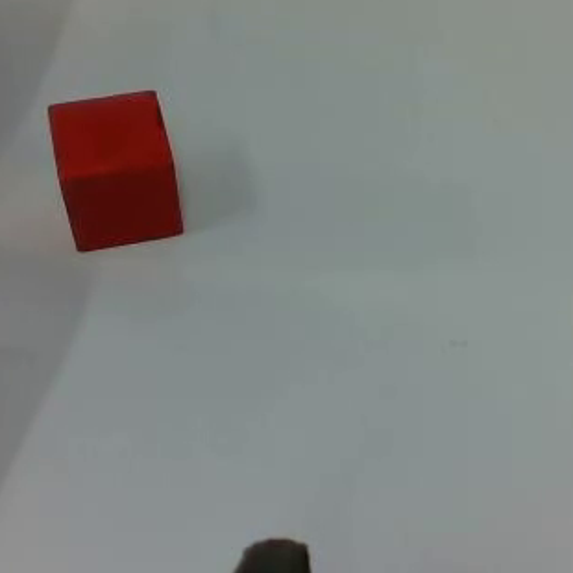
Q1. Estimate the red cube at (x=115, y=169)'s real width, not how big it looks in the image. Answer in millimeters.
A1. I'd say 48 mm.

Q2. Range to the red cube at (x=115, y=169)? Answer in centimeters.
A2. Close to 49 cm.

